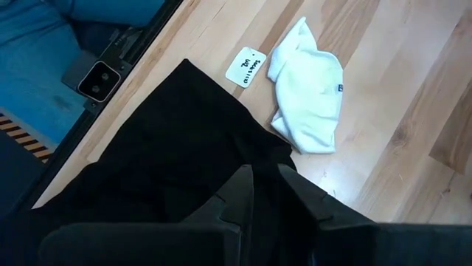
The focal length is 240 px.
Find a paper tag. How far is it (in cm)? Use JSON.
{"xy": [249, 59], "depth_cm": 29.7}
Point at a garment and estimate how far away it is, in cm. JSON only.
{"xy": [305, 69], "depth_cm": 27.8}
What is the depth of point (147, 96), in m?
0.292
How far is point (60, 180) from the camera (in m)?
0.288
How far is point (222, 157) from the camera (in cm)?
24.5
